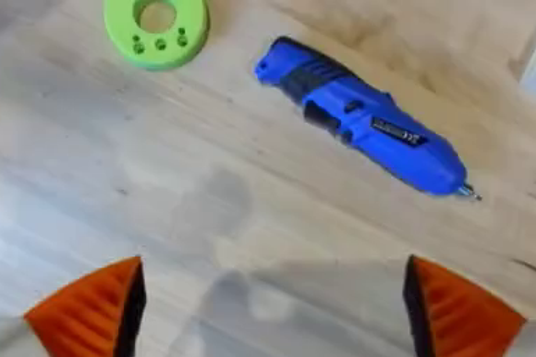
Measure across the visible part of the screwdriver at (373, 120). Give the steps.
Actual size ~ 5.5 cm
Edge pixels: (355, 150), (390, 94)
Apparent size = sqrt((390 - 355)**2 + (150 - 94)**2) = 66 px
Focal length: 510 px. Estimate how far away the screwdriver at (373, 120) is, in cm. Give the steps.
Distance = focal length * actual size / apparent size = 510 * 5.5 / 66 = 42.5 cm
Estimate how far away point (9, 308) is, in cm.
45.4
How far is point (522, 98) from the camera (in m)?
0.477
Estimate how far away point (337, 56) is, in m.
0.470
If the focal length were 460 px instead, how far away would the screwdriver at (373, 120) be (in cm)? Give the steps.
Distance = focal length * actual size / apparent size = 460 * 5.5 / 66 = 38.3 cm
